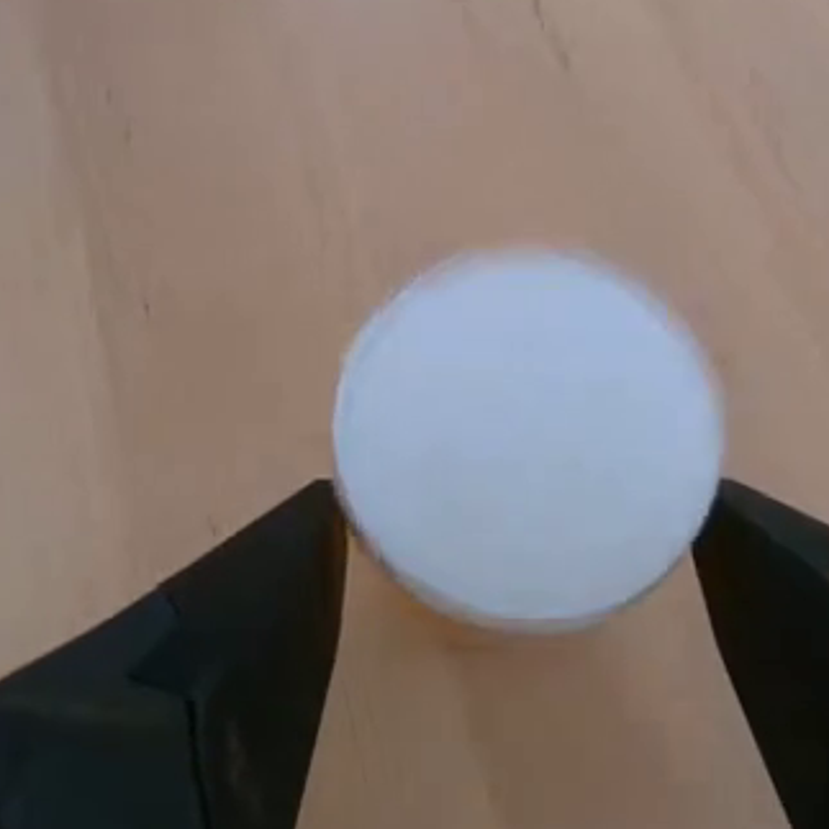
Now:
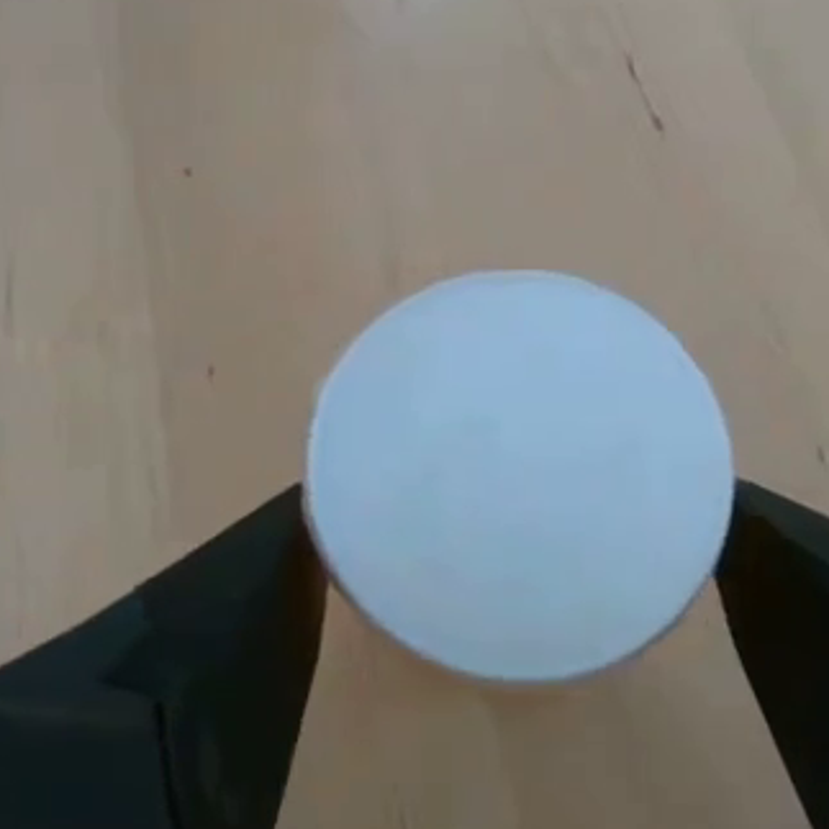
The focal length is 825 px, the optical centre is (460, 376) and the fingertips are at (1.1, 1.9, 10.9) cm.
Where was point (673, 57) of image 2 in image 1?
[586, 17]
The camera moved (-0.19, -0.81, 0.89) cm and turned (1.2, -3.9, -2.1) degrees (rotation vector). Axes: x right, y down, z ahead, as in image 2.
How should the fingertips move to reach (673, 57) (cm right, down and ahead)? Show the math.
Same point in image 1: (586, 17)
Lens distortion: small
Corrected for the turn = (586, 17) rotated by (-1.2, 3.9, 2.1) degrees = (656, 39)
Parallax in y = 39 - 57 = -18 px
Pixels from centre = 39 - 376 = -337 px
Depth = (focal length * move down - pixels from centre * move ahead) / parallax = (825 * (-0.81) - (-337) * 0.89) / (-18) = (-668.25 - (-299.93)) / (-18) = -368.32 / (-18) = 20.5 cm
Right of the camera = (x - centre x) * depth / focal length = (673 - 460) * 20.5 / 825 = 5.3 cm
Down from the camera = (y - centre y) * depth / focal length = (57 - 376) * 20.5 / 825 = -7.9 cm
Offset = (right, down, depth) - fingertips = (5.3, -7.9, 20.5) - (1.1, 1.9, 10.9) = (4.2, -9.8, 9.6) cm
Between the fingers? no
